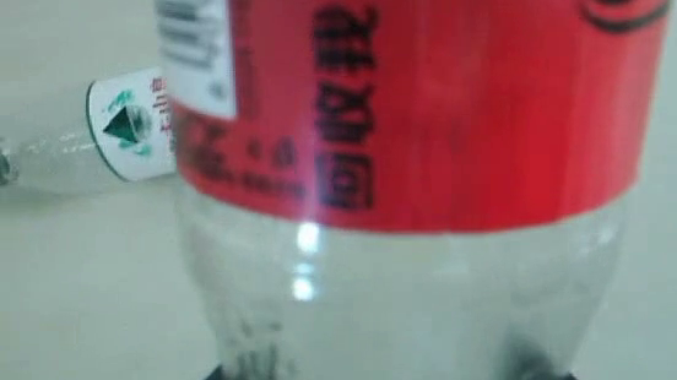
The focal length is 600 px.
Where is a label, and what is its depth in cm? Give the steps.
Pixel: (129, 120)
Edge pixels: (122, 77), (139, 179)
Apparent size = √((139 - 122)² + (179 - 77)²) = 103 px
True size ≈ 5.8 cm
Depth = focal length · true size / apparent size = 600 · 5.8 / 103 = 33.8 cm
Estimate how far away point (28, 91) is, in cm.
43.1
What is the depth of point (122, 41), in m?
0.434
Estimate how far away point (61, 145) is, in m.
0.365
